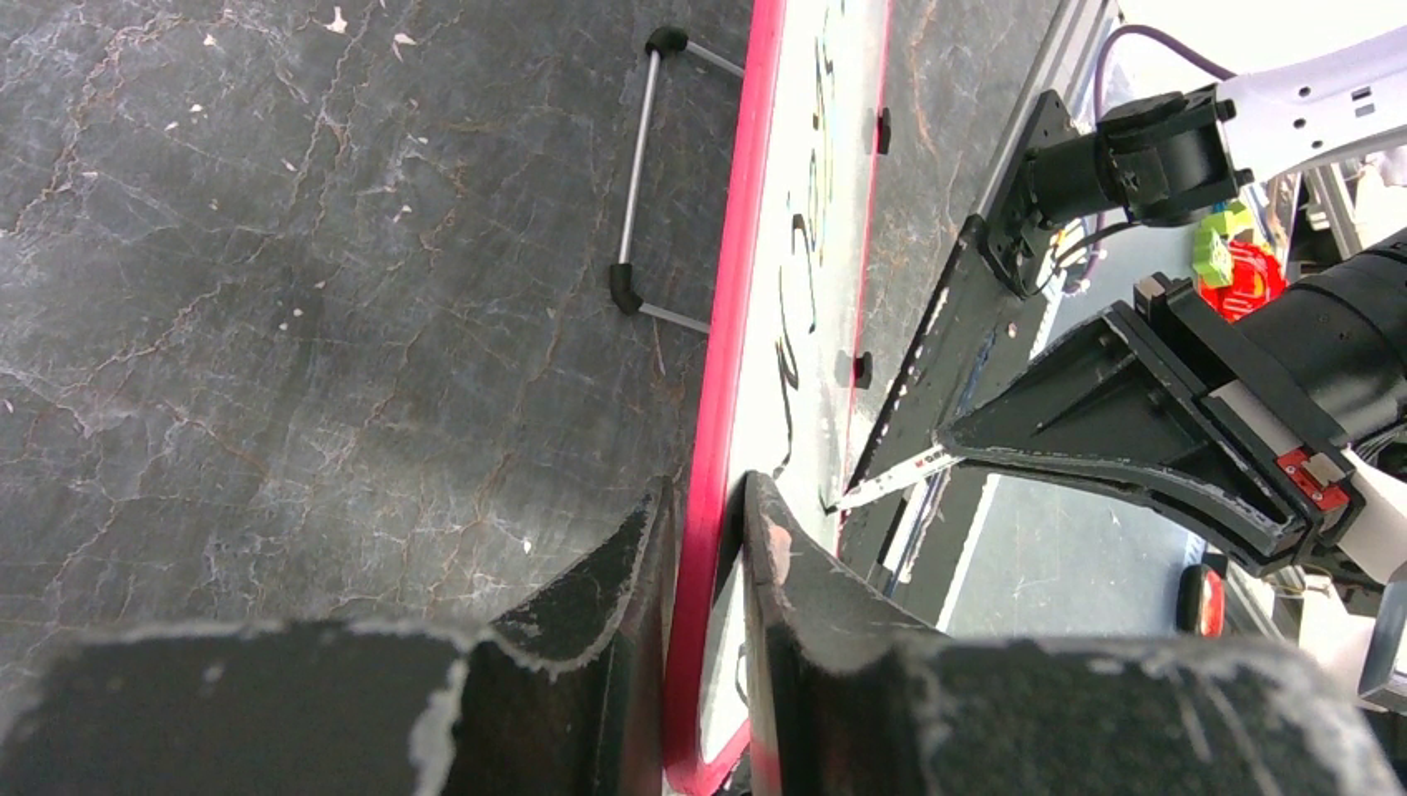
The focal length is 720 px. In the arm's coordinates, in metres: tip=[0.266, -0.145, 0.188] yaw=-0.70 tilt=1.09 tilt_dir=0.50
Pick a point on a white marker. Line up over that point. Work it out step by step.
White marker: at (929, 463)
Where the gripper would land: (459, 479)
Gap right in the image ≈ 0.166 m
Gap up in the image ≈ 0.004 m
Image right, in the arm's axes = (cos(yaw), sin(yaw)) = (cos(-0.70), sin(-0.70)) = (0.765, -0.644)
Image up, in the arm's axes = (-sin(yaw), cos(yaw)) = (0.644, 0.765)
Move = gap right × image right + gap up × image up = 0.166 × (0.765, -0.644) + 0.004 × (0.644, 0.765) = (0.130, -0.104) m
New position = tip + move = (0.266, -0.145) + (0.130, -0.104) = (0.396, -0.249) m
Length of the move = √(0.130² + (-0.104)²) = 0.166 m
Lined up already (within 0.02 m)? 0.166 ≥ 0.02, so no
